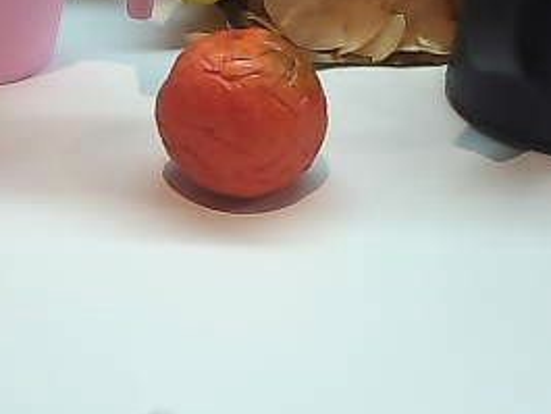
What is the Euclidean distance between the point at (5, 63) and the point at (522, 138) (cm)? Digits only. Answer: 27.3
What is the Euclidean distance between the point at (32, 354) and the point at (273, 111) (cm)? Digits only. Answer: 13.5
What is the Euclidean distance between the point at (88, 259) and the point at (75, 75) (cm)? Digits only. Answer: 17.6
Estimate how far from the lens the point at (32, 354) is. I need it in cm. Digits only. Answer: 33.3
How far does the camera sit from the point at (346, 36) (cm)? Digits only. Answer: 54.8
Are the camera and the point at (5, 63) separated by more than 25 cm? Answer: yes
